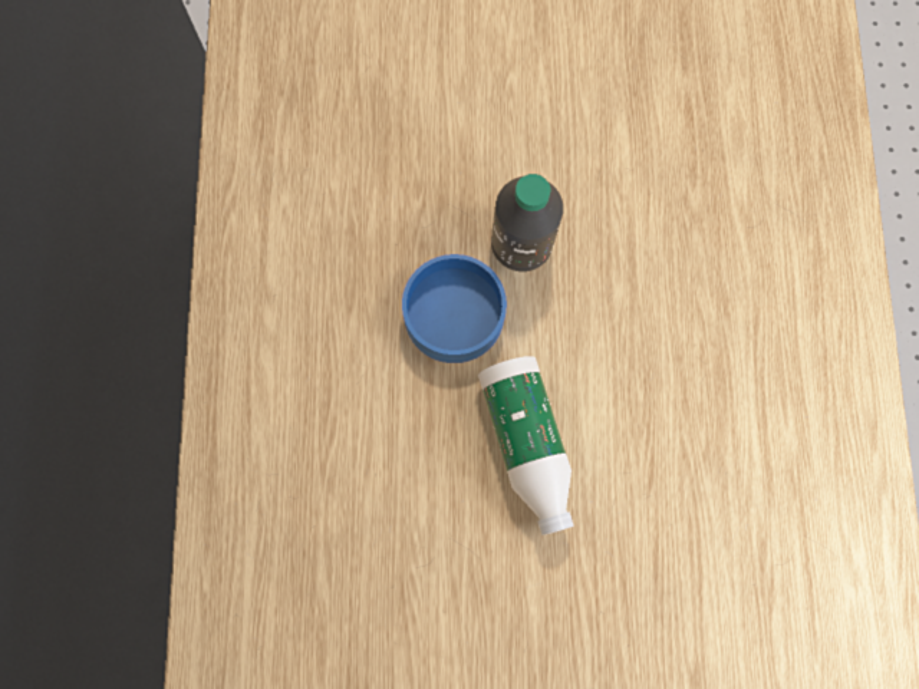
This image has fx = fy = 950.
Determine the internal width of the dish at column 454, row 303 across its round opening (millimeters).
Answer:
90
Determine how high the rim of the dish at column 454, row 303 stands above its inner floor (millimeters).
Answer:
30
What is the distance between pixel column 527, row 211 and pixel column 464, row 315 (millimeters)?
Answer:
136
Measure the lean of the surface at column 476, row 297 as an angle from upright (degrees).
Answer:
90
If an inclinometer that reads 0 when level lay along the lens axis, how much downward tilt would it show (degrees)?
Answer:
76
